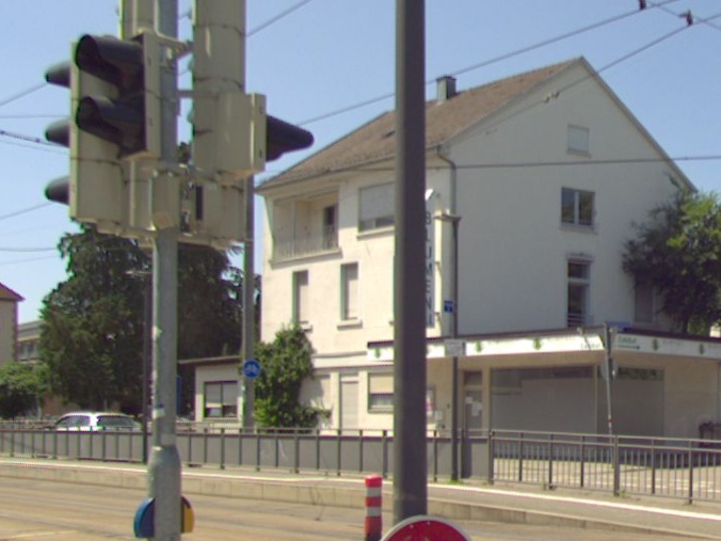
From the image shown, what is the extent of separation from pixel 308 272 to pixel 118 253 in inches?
916

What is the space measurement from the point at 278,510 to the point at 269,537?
147 inches

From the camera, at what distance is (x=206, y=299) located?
63.0 m

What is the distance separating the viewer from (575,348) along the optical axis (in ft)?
92.3

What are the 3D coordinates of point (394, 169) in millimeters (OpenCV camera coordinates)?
(113, -299, 3355)

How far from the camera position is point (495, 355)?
30436 millimetres

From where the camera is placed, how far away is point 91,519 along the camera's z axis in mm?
16259

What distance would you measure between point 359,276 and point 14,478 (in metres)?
15.9

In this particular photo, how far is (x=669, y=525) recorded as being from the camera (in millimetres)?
12865

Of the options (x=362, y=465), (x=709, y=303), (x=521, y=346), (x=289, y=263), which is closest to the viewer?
(x=362, y=465)

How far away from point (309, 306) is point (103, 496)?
2063 cm

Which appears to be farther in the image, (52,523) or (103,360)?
(103,360)

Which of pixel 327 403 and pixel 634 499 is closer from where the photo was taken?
pixel 634 499

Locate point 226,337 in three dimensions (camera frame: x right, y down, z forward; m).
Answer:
(-7.25, 3.75, 62.16)

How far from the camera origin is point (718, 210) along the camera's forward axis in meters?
38.7

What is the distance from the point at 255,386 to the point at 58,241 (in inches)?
970

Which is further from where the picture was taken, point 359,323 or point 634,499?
point 359,323

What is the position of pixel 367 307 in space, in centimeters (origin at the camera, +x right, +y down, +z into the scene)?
(33, 130, 3869)

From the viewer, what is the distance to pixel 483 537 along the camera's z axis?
12849 millimetres

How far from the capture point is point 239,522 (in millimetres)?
15407

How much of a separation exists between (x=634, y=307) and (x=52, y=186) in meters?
35.9

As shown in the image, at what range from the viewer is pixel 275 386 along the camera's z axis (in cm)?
4195

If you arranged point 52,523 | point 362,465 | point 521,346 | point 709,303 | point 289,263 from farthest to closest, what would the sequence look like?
point 289,263
point 709,303
point 521,346
point 362,465
point 52,523
